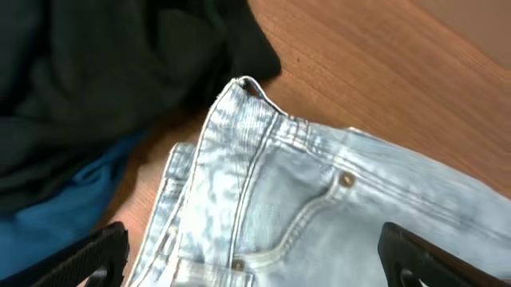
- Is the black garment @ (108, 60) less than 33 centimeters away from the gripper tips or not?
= yes
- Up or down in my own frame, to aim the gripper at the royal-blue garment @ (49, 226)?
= down
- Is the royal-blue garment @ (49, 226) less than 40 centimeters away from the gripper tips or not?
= yes
